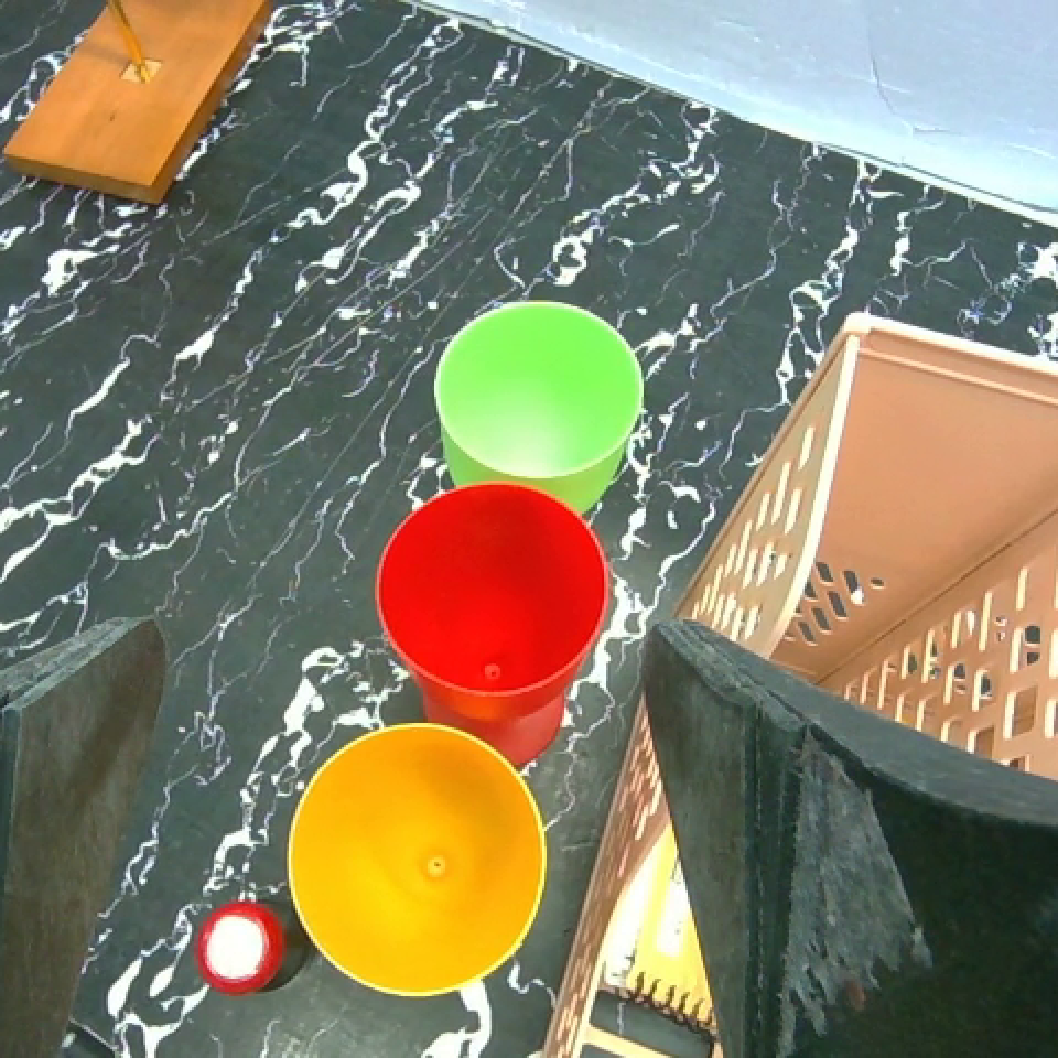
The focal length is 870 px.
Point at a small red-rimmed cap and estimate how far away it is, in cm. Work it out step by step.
Pixel: (243, 935)
Opposite edges: (197, 947), (283, 947)
Size in the image = 283 − 197 = 86 px
Real size ≈ 3.5 cm
Distance = focal length × real size ÷ size in the image = 870 × 3.5 ÷ 86 = 35.4 cm
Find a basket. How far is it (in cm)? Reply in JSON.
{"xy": [929, 549], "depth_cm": 30.0}
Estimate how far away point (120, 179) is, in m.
0.599
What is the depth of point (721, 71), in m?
0.627
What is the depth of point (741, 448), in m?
0.515
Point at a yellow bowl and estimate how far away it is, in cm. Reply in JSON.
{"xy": [419, 858], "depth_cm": 37.7}
